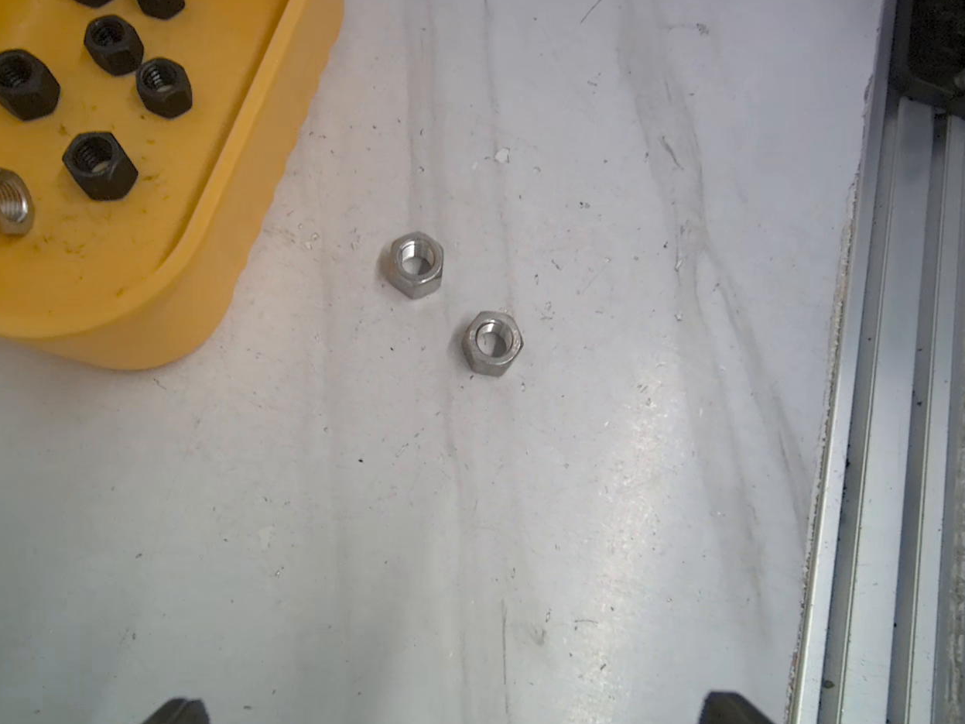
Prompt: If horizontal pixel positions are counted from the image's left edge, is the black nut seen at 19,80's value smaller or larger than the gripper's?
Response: smaller

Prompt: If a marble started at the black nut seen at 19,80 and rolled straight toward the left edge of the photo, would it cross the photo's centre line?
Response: no

